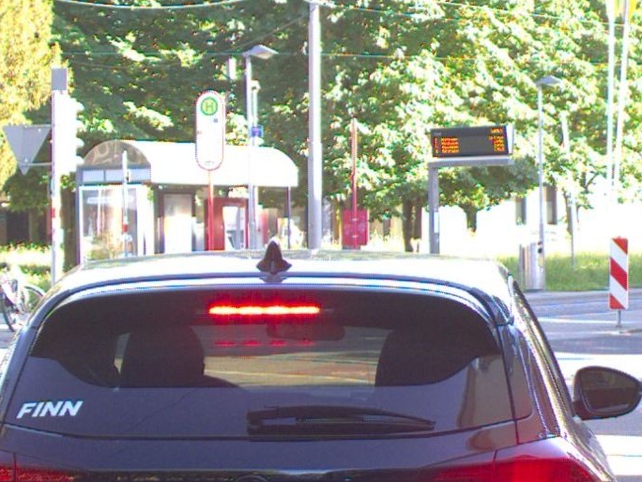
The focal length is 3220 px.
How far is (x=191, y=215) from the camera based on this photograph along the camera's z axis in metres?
62.4

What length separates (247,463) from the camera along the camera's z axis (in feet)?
23.0

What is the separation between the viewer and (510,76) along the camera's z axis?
79.4 meters

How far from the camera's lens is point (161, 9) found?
257 feet

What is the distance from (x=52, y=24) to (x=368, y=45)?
1305 centimetres

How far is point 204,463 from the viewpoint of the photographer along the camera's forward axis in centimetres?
706

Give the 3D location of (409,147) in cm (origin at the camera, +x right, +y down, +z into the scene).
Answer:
(210, -222, 7630)

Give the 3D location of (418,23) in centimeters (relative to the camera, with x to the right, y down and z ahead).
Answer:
(236, -526, 7820)

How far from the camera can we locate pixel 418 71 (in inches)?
2994

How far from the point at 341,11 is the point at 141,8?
5114 millimetres

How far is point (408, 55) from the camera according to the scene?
257 feet

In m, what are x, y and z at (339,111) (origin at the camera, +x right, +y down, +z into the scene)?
(0.43, -3.08, 77.35)

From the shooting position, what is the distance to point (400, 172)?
75.3 metres

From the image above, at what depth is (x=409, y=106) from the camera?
76791 mm
